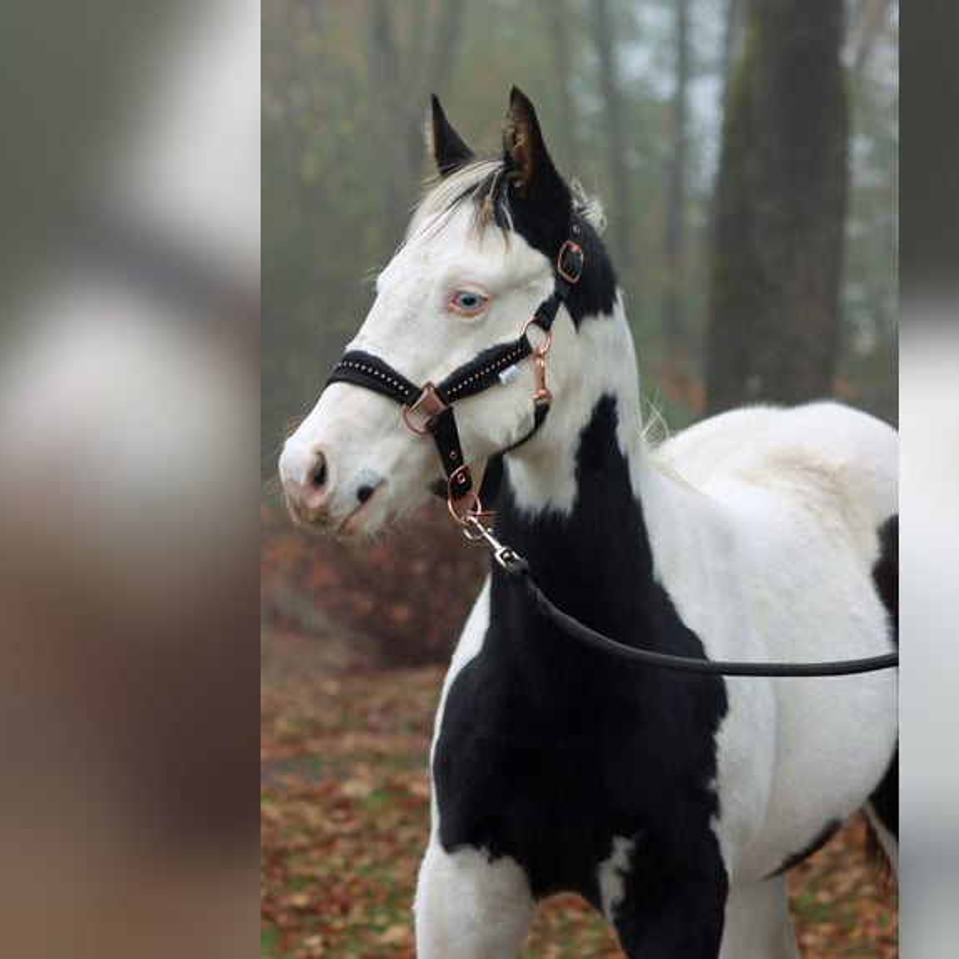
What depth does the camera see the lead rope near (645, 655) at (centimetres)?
245.5

